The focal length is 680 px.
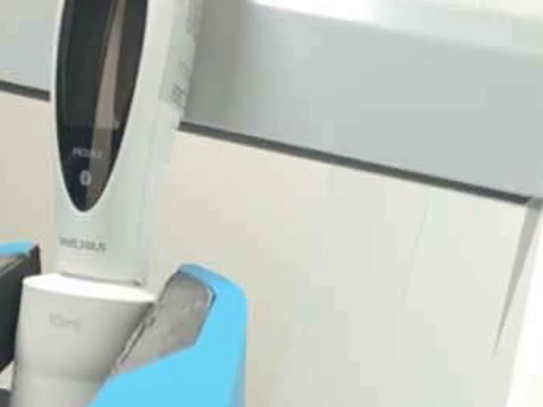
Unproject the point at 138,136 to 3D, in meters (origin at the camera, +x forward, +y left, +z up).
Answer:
(0.130, 0.025, 0.012)

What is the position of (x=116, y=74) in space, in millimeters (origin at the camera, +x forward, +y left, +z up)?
(130, 29, 24)

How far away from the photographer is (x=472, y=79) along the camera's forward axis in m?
0.19

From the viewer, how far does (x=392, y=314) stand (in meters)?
0.35

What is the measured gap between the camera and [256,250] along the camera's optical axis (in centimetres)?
99.2

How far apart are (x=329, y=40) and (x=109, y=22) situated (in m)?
0.08

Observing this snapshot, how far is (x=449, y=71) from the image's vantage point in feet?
0.62

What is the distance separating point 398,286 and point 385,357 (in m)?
0.04

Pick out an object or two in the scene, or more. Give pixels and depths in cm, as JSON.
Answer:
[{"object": "white pipette", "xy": [157, 82], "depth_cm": 13.0}]

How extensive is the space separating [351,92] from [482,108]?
36 mm

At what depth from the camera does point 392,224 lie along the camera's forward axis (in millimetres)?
363

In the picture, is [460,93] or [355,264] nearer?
[460,93]

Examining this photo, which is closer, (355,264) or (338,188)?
(355,264)

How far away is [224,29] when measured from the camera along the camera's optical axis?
7.82 inches

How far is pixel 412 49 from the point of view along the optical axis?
0.624ft

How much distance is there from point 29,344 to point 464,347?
0.659ft

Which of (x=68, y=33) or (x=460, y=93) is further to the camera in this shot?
(x=460, y=93)

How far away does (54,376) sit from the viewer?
12.4 cm
